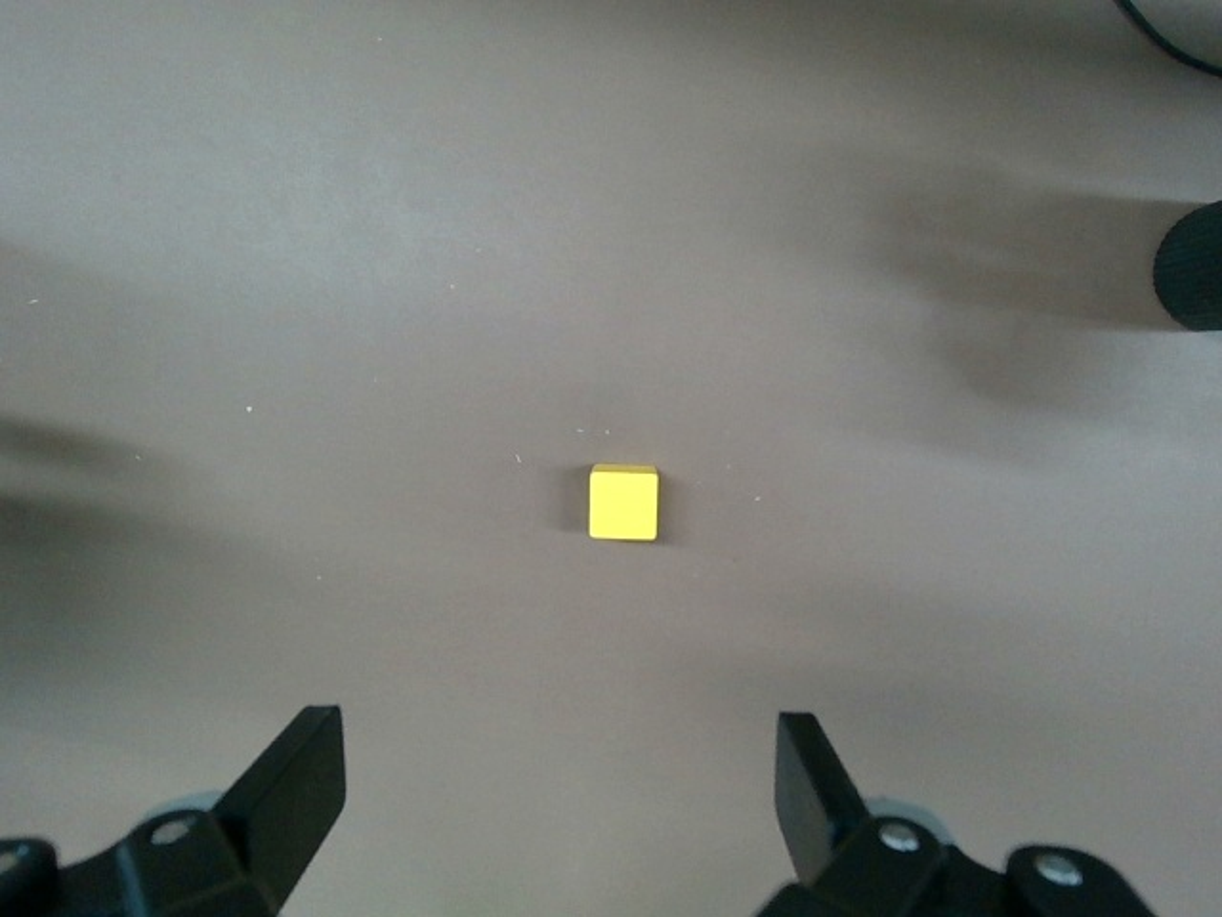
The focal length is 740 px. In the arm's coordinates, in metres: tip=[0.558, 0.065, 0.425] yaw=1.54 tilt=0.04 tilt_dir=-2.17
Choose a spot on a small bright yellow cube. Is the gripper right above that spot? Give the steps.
Small bright yellow cube: pixel (621, 488)
Spot straight below the gripper: (612, 493)
Gap right in the picture ≈ 0.007 m
Gap up in the picture ≈ 0.003 m
Picture right, in the arm's axes = (cos(yaw), sin(yaw)) = (cos(1.54), sin(1.54)) = (0.031, 1.000)
Picture up, in the arm's axes = (-sin(yaw), cos(yaw)) = (-1.000, 0.031)
Move = gap right · picture right + gap up · picture up = 0.007 · (0.031, 1.000) + 0.003 · (-1.000, 0.031) = (-0.003, 0.007) m
Goal = tip + move = (0.558, 0.065) + (-0.003, 0.007) = (0.555, 0.072) m
Length of the move = √((-0.003)² + 0.007²) = 0.008 m
Lined up (within 0.02 m)? 0.008 < 0.02, so yes
